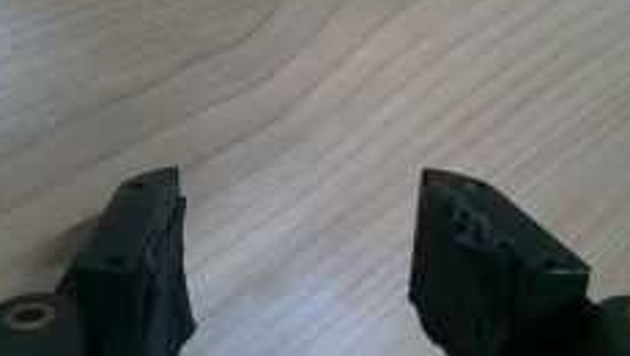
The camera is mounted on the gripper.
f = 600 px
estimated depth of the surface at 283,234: 136 millimeters
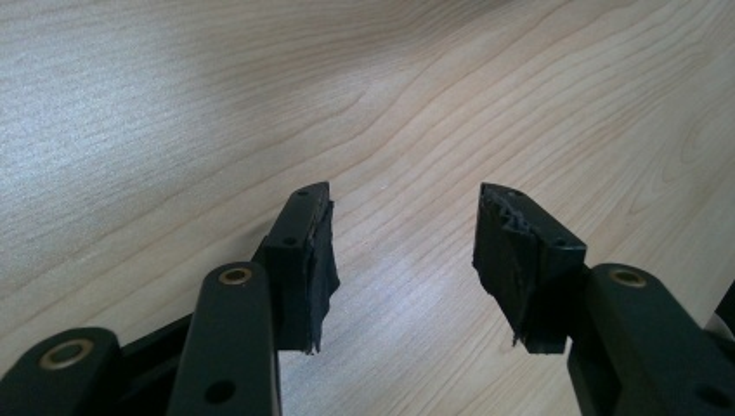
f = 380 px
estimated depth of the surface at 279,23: 122 millimeters
